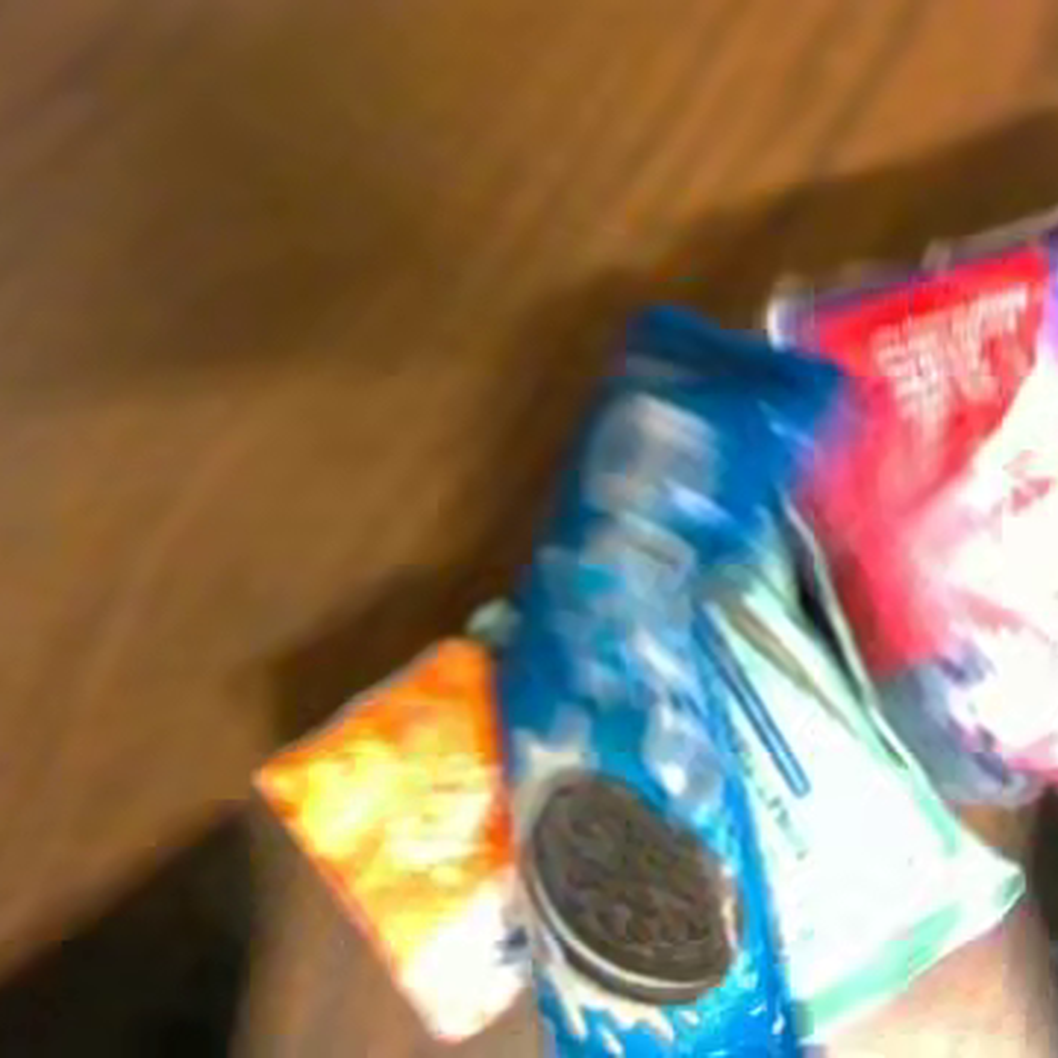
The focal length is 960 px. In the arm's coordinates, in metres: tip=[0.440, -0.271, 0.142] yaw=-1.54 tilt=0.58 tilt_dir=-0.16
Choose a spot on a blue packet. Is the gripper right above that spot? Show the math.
Blue packet: at (630, 797)
Where the gripper would land: (559, 766)
Gap right in the image ~ 0.014 m
Gap up in the image ~ -0.006 m
Image right, in the arm's axes = (cos(yaw), sin(yaw)) = (cos(-1.54), sin(-1.54)) = (0.031, -1.000)
Image up, in the arm's axes = (-sin(yaw), cos(yaw)) = (1.000, 0.031)
Move = gap right * image right + gap up * image up = 0.014 * (0.031, -1.000) + (-0.006) * (1.000, 0.031) = (-0.006, -0.014) m
Target = tip + move = (0.440, -0.271) + (-0.006, -0.014) = (0.434, -0.285) m
Distance to move = sqrt((-0.006)**2 + (-0.014)**2) = 0.015 m
Lined up (within 0.02 m)? 0.015 < 0.02, so yes
